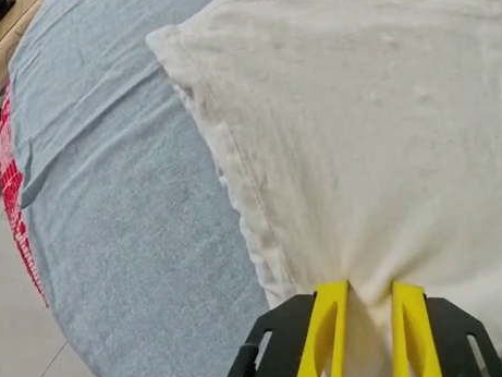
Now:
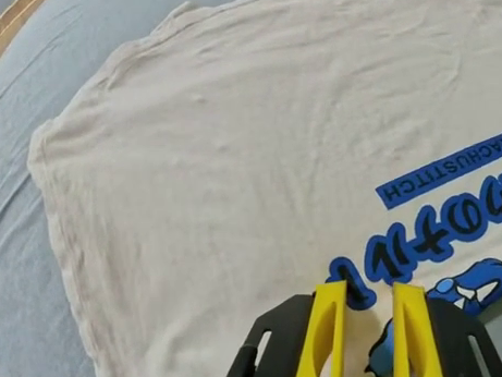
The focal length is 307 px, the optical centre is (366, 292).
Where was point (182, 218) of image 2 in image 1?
[390, 155]
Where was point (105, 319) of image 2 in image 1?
[293, 249]
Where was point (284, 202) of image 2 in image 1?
[488, 162]
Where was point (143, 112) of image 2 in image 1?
[320, 38]
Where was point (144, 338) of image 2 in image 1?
[347, 273]
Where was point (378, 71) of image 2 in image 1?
out of view
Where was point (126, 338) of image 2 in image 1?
[323, 271]
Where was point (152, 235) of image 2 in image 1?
[356, 167]
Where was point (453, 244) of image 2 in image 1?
out of view
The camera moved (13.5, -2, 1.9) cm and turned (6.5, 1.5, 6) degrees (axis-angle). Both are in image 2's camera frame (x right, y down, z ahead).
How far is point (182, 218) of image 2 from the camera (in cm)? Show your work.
Same point in image 1: (390, 155)
Lens distortion: too large to triangulate
Depth by eye ≈ 19.5 cm
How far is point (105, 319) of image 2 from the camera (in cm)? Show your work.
Same point in image 1: (293, 249)
Lens distortion: too large to triangulate
Depth by eye ≈ 17.4 cm
